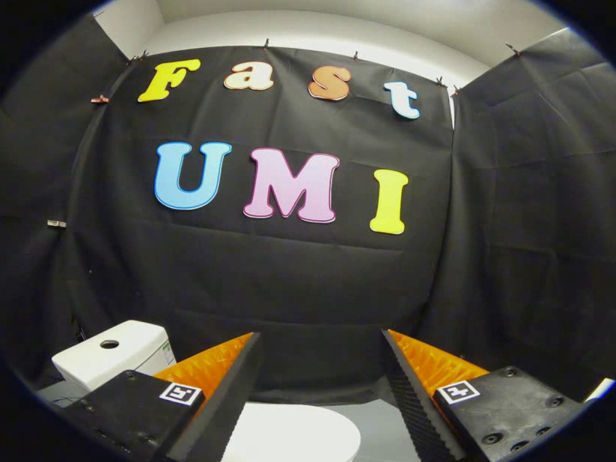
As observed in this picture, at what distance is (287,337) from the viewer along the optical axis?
942 mm

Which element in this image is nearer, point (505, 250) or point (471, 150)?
point (505, 250)

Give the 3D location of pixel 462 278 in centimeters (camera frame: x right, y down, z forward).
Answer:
(72.1, 25.8, 96.4)

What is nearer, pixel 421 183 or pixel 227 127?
pixel 227 127

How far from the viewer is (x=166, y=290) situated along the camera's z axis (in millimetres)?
843

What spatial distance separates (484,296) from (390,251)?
1.624ft

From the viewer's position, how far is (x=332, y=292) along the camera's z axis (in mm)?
977

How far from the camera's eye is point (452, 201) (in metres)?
1.106

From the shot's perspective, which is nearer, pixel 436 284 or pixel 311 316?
pixel 311 316

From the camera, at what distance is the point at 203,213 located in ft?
2.895

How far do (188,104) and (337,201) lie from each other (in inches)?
33.39

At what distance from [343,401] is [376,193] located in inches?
50.25

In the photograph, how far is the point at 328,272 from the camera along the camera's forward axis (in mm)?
973

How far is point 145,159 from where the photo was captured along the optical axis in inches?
32.79

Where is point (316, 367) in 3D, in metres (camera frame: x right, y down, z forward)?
(0.028, 0.733, 0.987)

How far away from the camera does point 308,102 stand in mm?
985

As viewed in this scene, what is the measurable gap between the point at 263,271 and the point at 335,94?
980mm

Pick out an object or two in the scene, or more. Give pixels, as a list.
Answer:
- grey floor (388,441)
